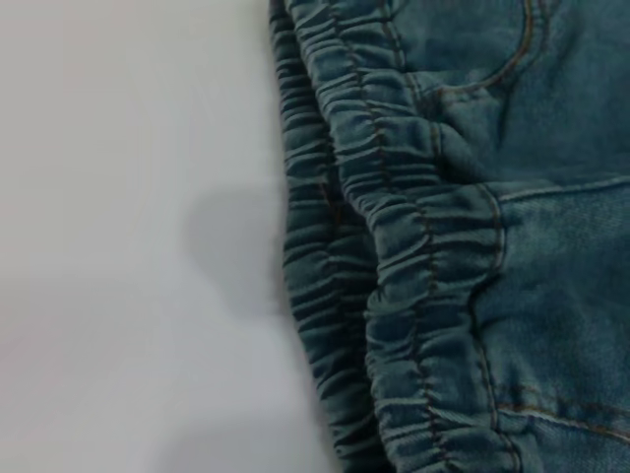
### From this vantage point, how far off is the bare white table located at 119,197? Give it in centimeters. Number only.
23.6

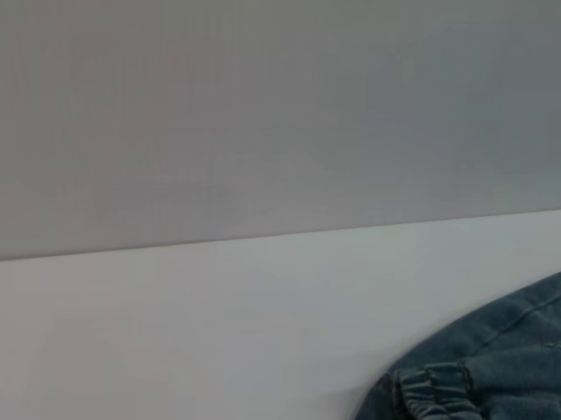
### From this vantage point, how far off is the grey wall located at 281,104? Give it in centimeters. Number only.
35.9

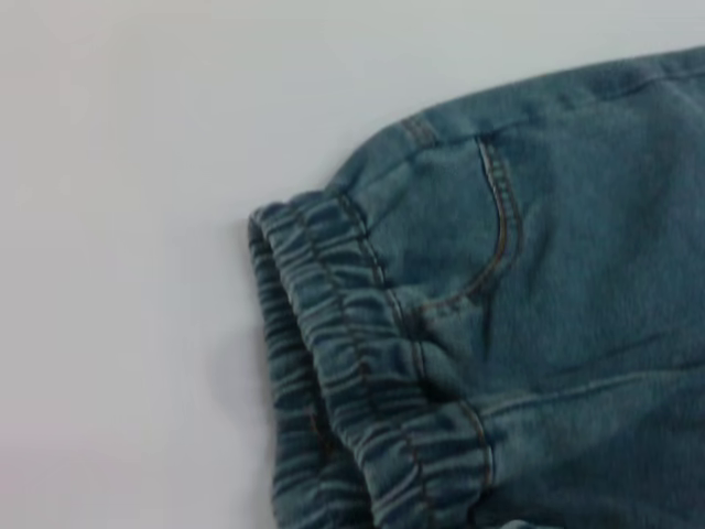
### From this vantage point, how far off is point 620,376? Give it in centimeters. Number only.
28.0

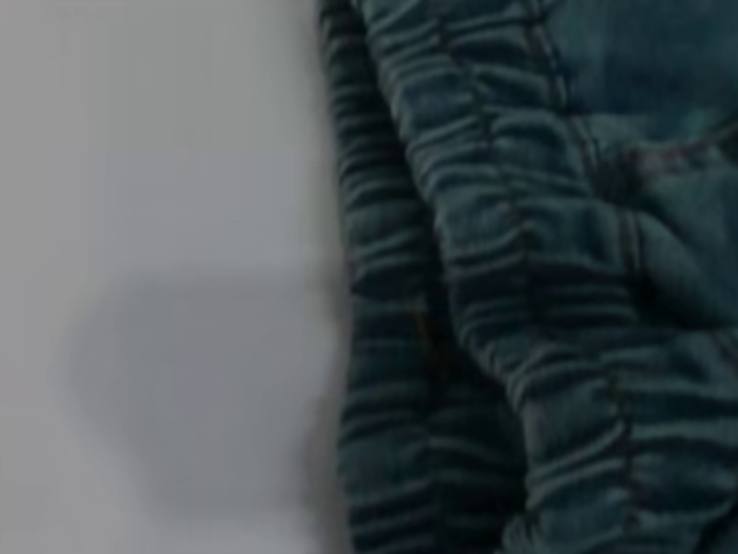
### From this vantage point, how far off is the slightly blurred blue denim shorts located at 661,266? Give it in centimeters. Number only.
26.1

